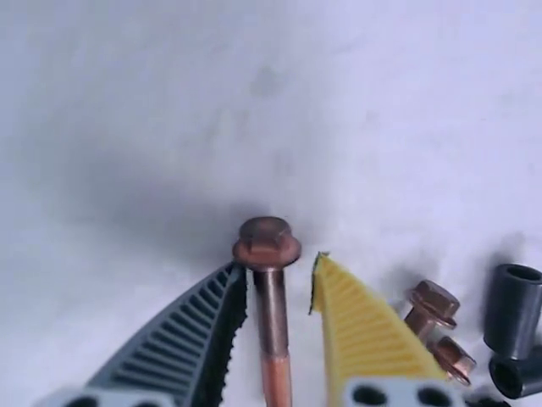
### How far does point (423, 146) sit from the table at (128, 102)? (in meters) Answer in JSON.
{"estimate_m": 0.102}

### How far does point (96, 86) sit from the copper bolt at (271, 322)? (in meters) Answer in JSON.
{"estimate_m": 0.084}

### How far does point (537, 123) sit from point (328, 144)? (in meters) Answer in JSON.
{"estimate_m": 0.096}

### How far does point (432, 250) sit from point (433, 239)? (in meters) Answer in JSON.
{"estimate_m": 0.005}

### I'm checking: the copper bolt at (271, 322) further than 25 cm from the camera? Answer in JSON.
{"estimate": false}

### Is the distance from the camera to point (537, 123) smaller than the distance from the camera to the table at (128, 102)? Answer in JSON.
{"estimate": false}

